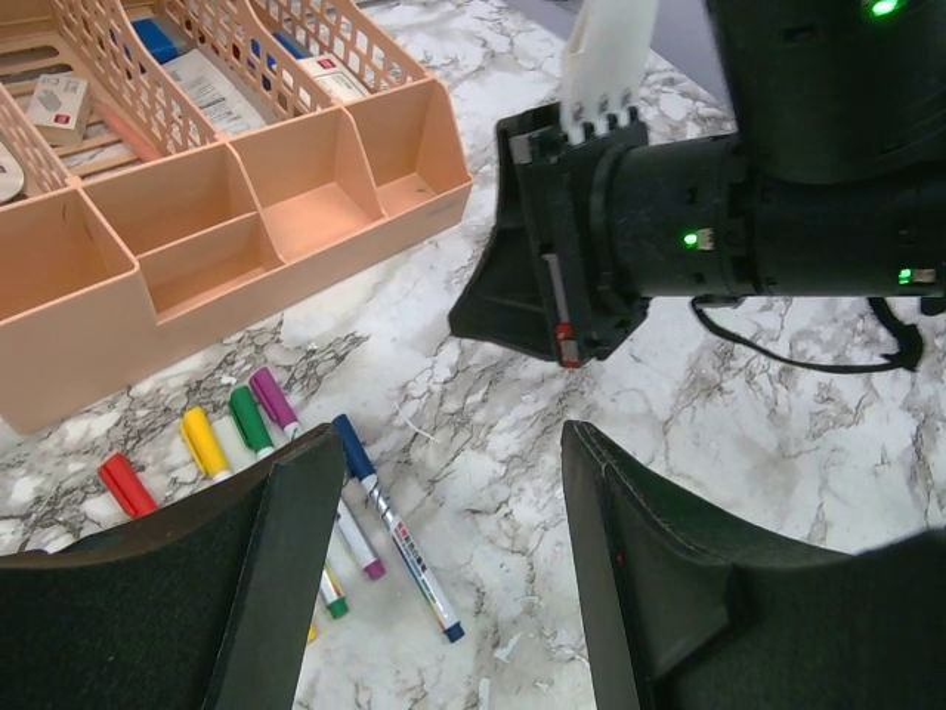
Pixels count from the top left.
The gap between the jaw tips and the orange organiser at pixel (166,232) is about 11.2 inches.
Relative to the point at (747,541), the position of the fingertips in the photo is higher.
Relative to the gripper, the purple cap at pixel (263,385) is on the left.
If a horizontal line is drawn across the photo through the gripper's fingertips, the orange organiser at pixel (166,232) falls above it.
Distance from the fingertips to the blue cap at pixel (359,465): 7.8 inches.
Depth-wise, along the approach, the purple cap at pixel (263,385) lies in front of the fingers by 5.1 inches.
